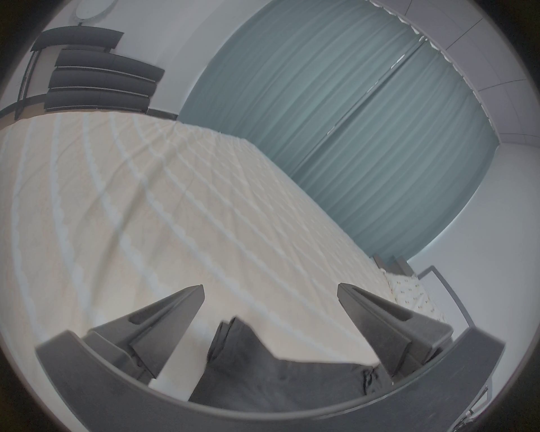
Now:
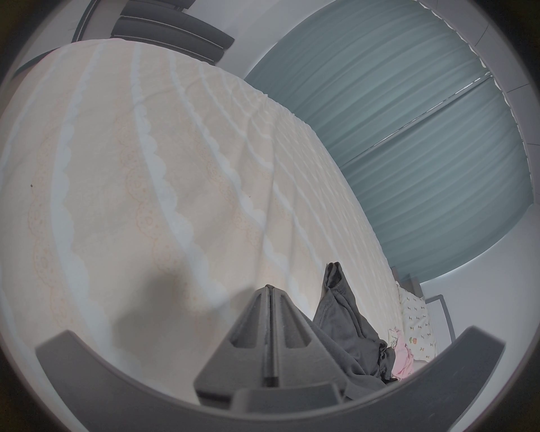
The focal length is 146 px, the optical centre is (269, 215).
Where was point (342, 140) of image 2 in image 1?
[287, 145]
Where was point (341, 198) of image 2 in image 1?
[280, 209]
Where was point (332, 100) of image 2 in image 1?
[269, 108]
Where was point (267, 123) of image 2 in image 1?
[158, 155]
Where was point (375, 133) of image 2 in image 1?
[319, 129]
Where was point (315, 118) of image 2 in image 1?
[257, 129]
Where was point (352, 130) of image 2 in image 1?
[295, 132]
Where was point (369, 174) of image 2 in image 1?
[323, 171]
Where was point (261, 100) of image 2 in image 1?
[165, 129]
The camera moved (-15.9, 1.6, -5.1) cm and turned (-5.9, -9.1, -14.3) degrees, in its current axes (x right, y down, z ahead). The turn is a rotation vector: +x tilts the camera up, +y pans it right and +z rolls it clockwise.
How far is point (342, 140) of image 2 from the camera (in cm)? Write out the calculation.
In image 1: (287, 145)
Lens distortion: too large to triangulate
Estimated depth ≈ 124.2 cm
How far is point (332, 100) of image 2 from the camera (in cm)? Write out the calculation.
In image 1: (269, 108)
Lens distortion: too large to triangulate
Estimated depth ≈ 114.8 cm
